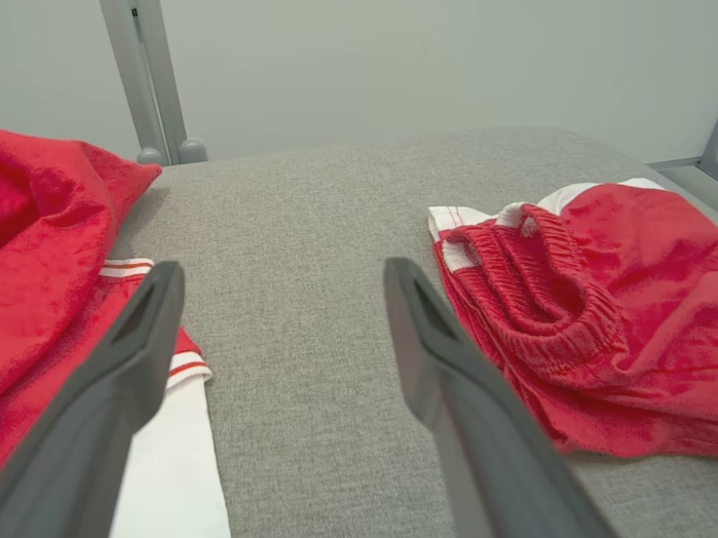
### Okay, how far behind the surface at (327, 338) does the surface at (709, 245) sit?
43 mm

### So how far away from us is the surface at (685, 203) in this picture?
324 mm

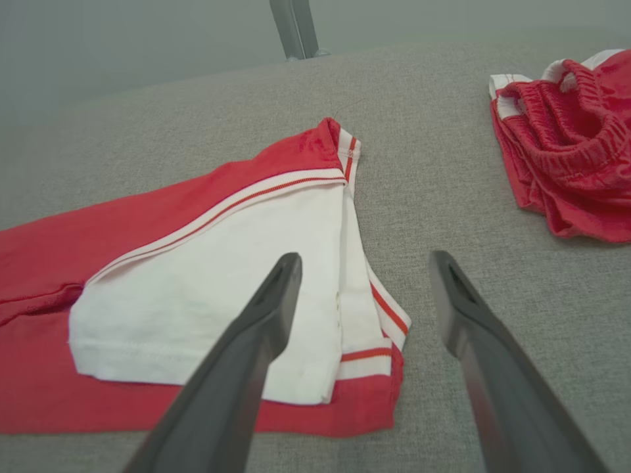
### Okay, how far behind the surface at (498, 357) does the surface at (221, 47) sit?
583 mm

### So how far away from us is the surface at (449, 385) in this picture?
145 mm

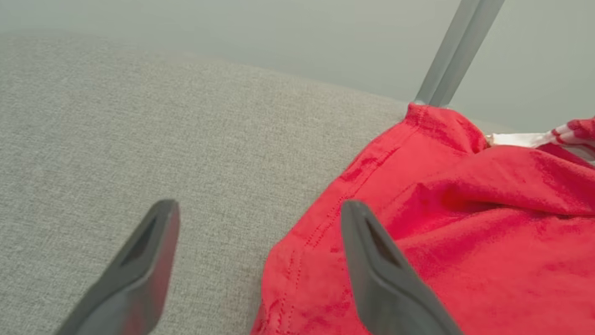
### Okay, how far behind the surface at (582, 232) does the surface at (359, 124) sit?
79 mm

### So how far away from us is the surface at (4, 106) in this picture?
274 mm

